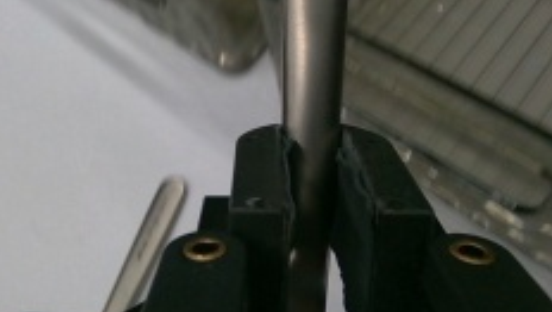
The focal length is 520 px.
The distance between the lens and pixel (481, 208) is 187mm.
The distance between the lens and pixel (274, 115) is 235mm.
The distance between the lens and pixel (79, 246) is 221mm.
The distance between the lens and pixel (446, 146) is 172mm.
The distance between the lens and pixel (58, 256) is 220mm.
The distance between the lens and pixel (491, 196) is 175mm.
